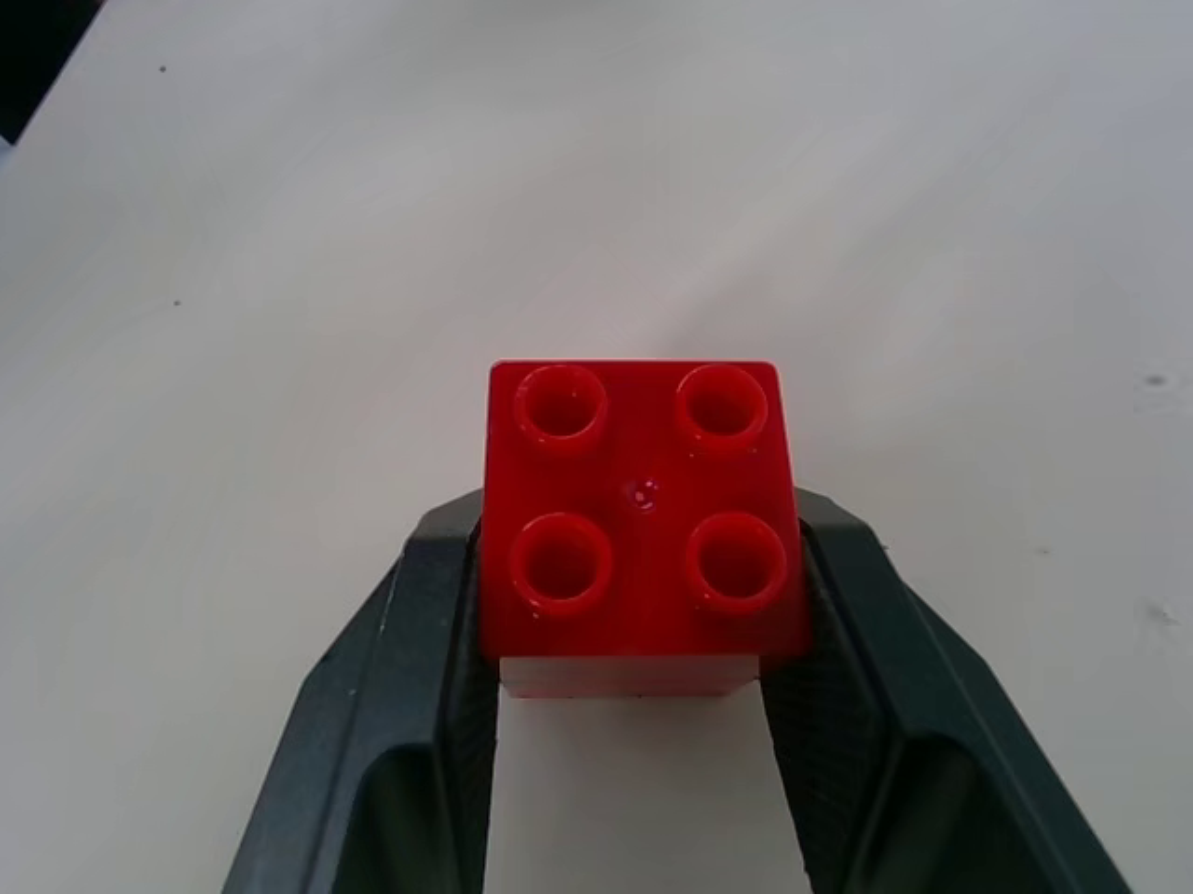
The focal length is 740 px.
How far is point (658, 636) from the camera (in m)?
0.068
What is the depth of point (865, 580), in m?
0.069
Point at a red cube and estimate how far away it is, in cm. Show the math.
Pixel: (644, 520)
Endpoints: (479, 528), (798, 528)
Size in pixels = 798 - 479 = 319 px
Real size ≈ 3.2 cm
Distance from the camera = focal length · real size / size in pixels = 740 · 3.2 / 319 = 7.4 cm
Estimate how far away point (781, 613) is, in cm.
6.9
